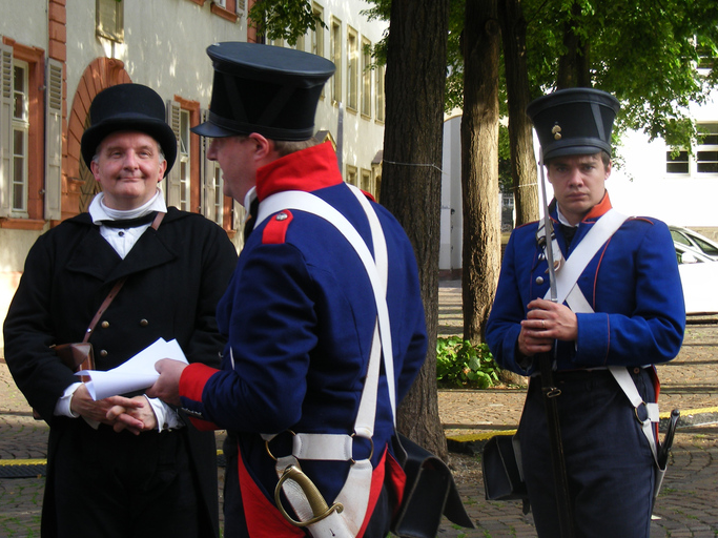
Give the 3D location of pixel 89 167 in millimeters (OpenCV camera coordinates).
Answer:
(-943, -356, 3745)

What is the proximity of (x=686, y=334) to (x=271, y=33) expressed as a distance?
8.20 metres

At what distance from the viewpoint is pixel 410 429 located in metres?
6.83

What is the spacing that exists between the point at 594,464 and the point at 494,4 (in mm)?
9414

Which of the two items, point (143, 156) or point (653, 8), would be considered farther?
point (653, 8)

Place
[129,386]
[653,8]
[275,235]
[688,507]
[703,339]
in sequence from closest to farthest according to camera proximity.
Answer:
[275,235] → [129,386] → [688,507] → [653,8] → [703,339]

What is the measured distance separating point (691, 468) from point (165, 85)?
13.8 m

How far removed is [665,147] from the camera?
1358 inches

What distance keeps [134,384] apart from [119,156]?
32.1 inches

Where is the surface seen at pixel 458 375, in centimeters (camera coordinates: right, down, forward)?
(104, 112, 1119)

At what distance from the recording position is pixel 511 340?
11.8ft

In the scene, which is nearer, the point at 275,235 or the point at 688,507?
the point at 275,235

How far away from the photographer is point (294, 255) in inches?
92.6

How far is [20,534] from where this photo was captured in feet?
17.8

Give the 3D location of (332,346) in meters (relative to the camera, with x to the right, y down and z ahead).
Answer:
(-0.06, 0.17, 2.40)

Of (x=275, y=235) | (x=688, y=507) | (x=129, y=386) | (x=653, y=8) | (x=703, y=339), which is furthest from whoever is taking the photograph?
(x=703, y=339)

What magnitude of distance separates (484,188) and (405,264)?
29.5 feet

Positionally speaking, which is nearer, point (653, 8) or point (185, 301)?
point (185, 301)

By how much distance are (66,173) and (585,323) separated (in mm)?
13616

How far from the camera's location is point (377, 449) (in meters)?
2.57

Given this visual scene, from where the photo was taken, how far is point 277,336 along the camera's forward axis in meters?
2.31

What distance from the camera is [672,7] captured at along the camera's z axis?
1311 cm

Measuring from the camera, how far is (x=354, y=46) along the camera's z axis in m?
31.6
